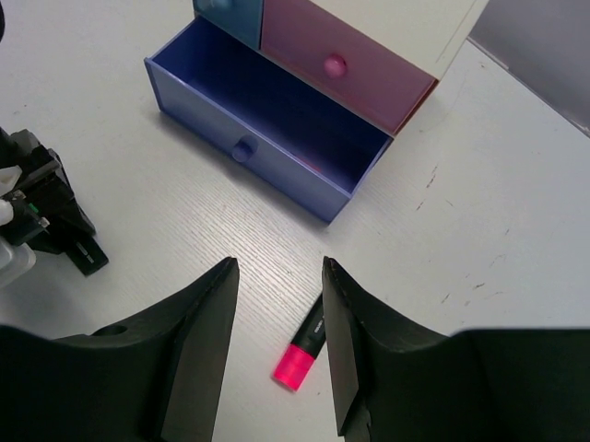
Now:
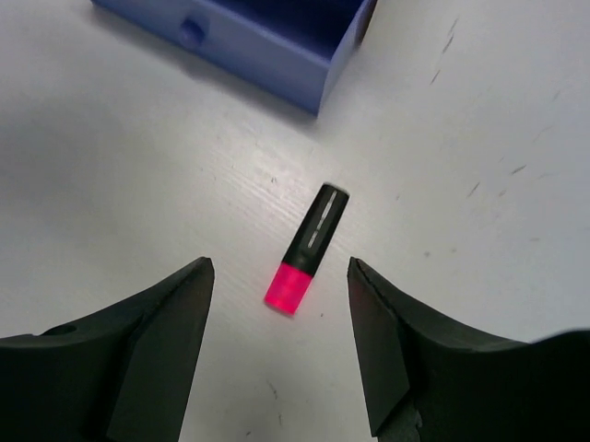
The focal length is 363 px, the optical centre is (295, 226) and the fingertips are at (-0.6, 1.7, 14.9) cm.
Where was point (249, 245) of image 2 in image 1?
[264, 325]
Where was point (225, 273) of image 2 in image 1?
[242, 346]
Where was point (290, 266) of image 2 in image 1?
[297, 347]
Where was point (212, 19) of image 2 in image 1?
[260, 144]
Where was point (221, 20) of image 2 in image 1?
[267, 146]
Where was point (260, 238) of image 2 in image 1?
[273, 321]
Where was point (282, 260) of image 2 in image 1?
[291, 341]
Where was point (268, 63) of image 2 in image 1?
[301, 183]
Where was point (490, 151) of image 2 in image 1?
[459, 268]
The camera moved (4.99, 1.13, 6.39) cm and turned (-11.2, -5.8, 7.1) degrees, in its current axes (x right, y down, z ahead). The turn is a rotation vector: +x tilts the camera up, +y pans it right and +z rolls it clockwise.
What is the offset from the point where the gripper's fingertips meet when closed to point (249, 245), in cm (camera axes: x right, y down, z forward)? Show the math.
Match in image 1: (264, 325)
Lens distortion: small
Without the rotation = (264, 325) rotated by (11.2, 5.8, -7.1) degrees = (309, 252)
Shift in x = 309 − 249 = 60 px
Pixels from centre = 309 − 295 = 14 px
Depth = (focal length × move right − pixels from centre × move ahead) ÷ shift = (363 × 4.99 − 14 × 6.39) ÷ 60 = (1811.37 − 89.46) ÷ 60 = 1721.91 ÷ 60 = 28.7 cm
Right of the camera = (x − centre x) × depth ÷ focal length = (249 − 295) × 28.7 ÷ 363 = -3.6 cm
Down from the camera = (y − centre y) × depth ÷ focal length = (245 − 226) × 28.7 ÷ 363 = 1.5 cm
From the fingertips = (right, down, depth) − fingertips = (-3.6, 1.5, 28.7) − (-0.6, 1.7, 14.9) = (-3.0, -0.2, 13.8) cm
Would closing now pinch that exact spot? no
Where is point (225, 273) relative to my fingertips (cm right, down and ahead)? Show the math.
Match in image 1: (242, 346)
Lens distortion: small
Without the rotation = (242, 346) rotated by (11.2, 5.8, -7.1) degrees = (291, 274)
Shift in x = 291 − 225 = 66 px
Pixels from centre = 291 − 295 = -4 px
Depth = (focal length × move right − pixels from centre × move ahead) ÷ shift = (363 × 4.99 − (-4) × 6.39) ÷ 66 = (1811.37 − (-25.56)) ÷ 66 = 1836.93 ÷ 66 = 27.8 cm
Right of the camera = (x − centre x) × depth ÷ focal length = (225 − 295) × 27.8 ÷ 363 = -5.4 cm
Down from the camera = (y − centre y) × depth ÷ focal length = (273 − 226) × 27.8 ÷ 363 = 3.6 cm
From the fingertips = (right, down, depth) − fingertips = (-5.4, 3.6, 27.8) − (-0.6, 1.7, 14.9) = (-4.8, 1.9, 12.9) cm
Would closing now pinch that exact spot? no
